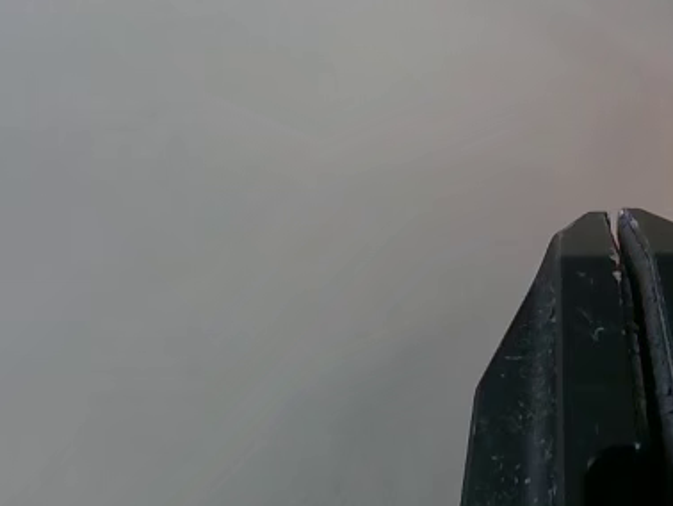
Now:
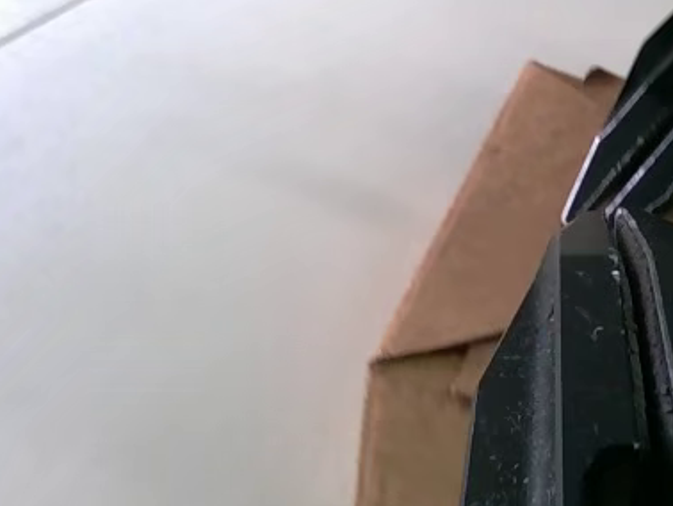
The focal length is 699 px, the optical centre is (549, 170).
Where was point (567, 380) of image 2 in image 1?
on the gripper
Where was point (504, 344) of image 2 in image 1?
on the gripper
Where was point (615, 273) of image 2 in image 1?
on the gripper
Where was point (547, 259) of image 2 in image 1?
on the gripper
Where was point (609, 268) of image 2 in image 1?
on the gripper
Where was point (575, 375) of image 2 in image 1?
on the gripper
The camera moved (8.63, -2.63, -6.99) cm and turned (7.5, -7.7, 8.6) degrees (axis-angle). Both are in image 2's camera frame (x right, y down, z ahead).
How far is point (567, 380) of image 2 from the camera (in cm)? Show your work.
Match in image 1: it moves with the camera, so can't triangulate
Depth by eye ≈ 6.0 cm
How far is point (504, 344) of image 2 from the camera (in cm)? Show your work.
Match in image 1: it moves with the camera, so can't triangulate
Depth by eye ≈ 7.0 cm
